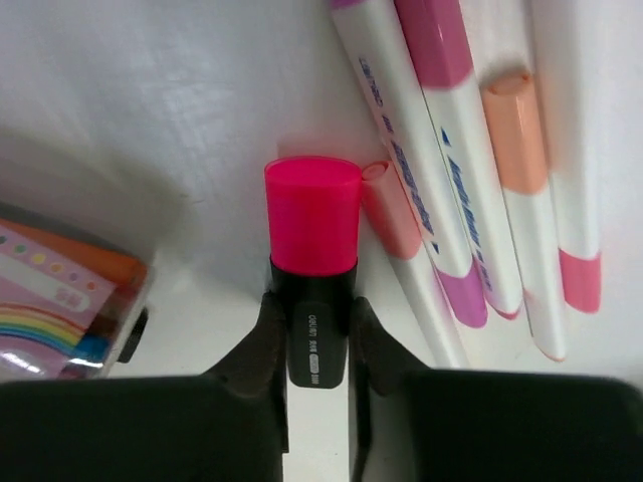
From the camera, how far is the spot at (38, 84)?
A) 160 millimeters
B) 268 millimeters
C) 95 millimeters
C) 95 millimeters
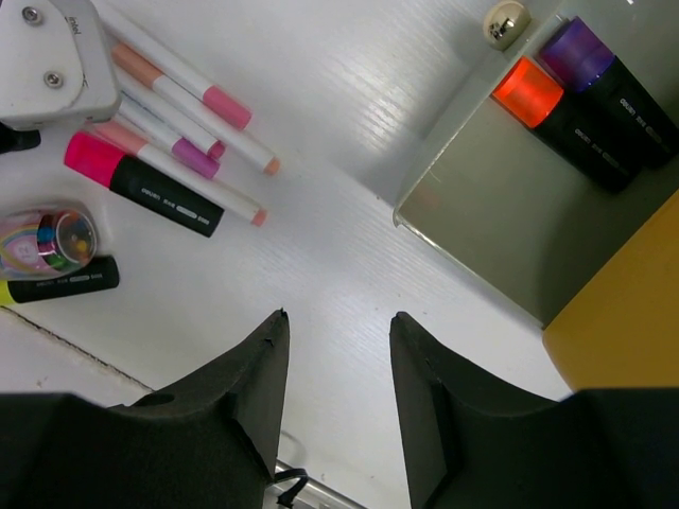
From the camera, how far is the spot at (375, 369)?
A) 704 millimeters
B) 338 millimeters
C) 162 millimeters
B) 338 millimeters
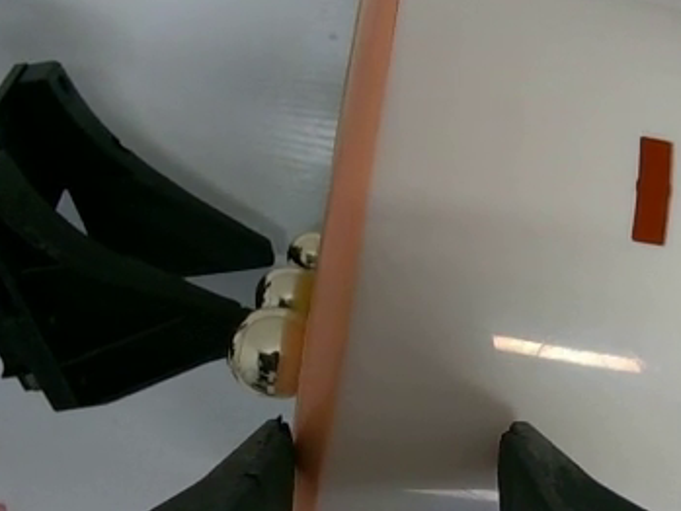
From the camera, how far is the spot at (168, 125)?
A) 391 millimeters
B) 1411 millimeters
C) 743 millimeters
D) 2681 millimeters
A) 391 millimeters
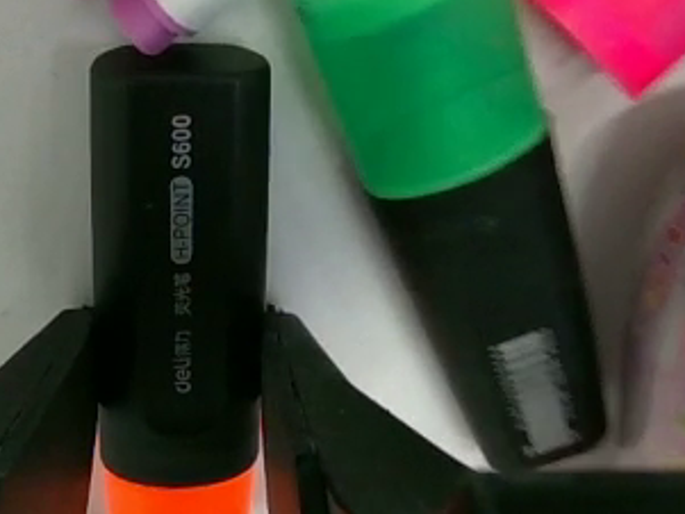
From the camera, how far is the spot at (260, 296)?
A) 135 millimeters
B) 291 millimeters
A) 135 millimeters
